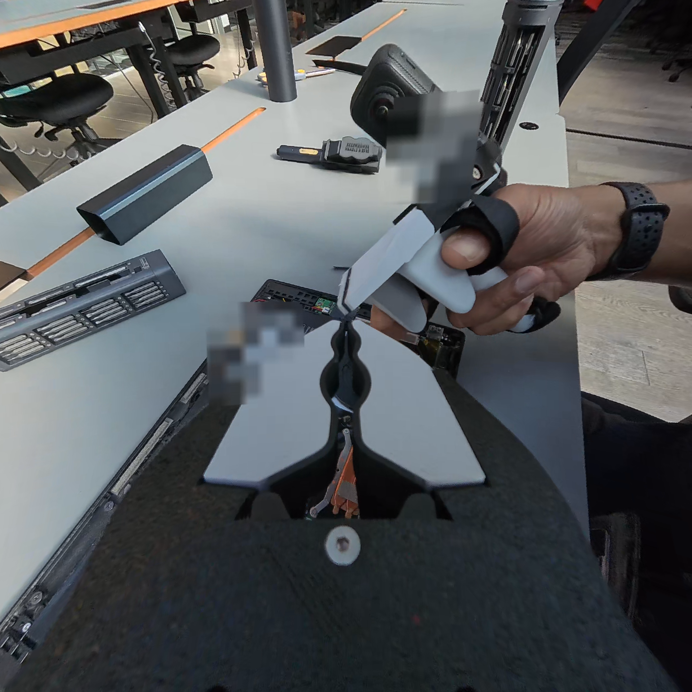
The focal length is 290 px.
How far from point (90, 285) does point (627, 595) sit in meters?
0.50

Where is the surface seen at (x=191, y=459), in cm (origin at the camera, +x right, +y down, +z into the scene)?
(-3.6, 2.6, 6.7)

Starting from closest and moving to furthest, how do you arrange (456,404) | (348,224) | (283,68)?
(456,404) < (348,224) < (283,68)

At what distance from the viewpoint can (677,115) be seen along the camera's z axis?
248.1 centimetres

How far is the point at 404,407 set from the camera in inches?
3.19

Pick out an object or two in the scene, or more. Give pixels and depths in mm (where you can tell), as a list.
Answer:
- opened laptop (288, 296)
- bit tray (86, 303): 265 mm
- plain grey sleeve (146, 194): 368 mm

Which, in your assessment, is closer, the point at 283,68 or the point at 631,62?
the point at 283,68

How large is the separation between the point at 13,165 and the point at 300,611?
2332 mm

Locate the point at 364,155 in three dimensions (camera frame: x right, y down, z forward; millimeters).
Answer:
(27, -275, 420)

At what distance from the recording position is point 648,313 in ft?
4.16

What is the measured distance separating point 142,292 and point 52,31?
182.4cm

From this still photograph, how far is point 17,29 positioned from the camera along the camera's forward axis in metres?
1.10

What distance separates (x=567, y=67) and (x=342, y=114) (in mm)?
1070

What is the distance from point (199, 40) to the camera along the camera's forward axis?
217.3cm

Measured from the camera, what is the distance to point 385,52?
0.17m

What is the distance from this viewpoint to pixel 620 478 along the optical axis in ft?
0.93

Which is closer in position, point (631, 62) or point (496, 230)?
point (496, 230)

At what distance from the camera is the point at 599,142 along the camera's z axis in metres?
2.23
